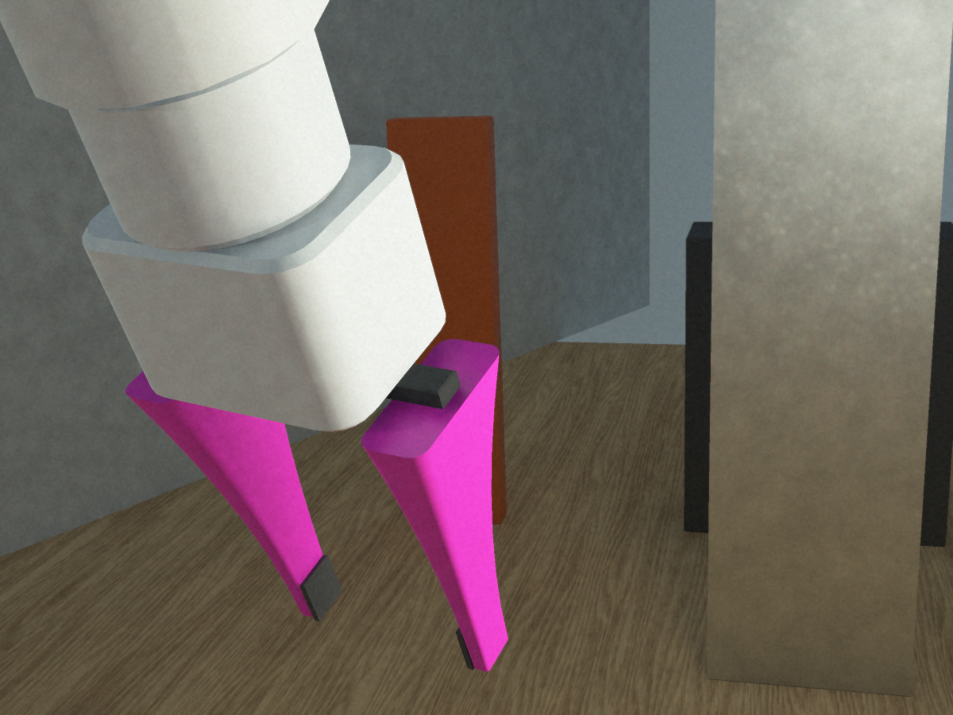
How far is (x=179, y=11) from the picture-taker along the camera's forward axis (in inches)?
9.40

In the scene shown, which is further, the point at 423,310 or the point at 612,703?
the point at 612,703

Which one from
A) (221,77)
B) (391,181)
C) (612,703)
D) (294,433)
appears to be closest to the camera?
(221,77)

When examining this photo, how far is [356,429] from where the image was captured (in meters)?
3.524

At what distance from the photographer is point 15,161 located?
2639mm

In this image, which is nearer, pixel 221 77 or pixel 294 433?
pixel 221 77

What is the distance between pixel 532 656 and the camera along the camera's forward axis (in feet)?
7.258

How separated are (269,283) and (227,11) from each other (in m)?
0.060

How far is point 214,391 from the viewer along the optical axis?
0.310 metres

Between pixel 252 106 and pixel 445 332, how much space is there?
245.0cm

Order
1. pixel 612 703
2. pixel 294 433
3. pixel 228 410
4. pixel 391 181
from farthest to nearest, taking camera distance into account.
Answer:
1. pixel 294 433
2. pixel 612 703
3. pixel 228 410
4. pixel 391 181

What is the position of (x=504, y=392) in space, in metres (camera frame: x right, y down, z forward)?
(0.089, 0.111, 3.821)

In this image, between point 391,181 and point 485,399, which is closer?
point 391,181

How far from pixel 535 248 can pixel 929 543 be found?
197.2 cm

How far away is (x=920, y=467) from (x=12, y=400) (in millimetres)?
1912

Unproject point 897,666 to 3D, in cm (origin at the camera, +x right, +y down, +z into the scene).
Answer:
(70.3, 51.6, 202.1)

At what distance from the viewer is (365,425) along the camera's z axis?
3556 millimetres

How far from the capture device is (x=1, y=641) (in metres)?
2.346

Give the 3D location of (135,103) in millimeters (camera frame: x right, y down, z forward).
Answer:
(-70, -52, 248)

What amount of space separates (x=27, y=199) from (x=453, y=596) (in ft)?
8.385

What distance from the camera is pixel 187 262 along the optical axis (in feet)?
0.922

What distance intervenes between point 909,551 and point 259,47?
190.8 cm

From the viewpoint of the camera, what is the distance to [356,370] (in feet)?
0.956
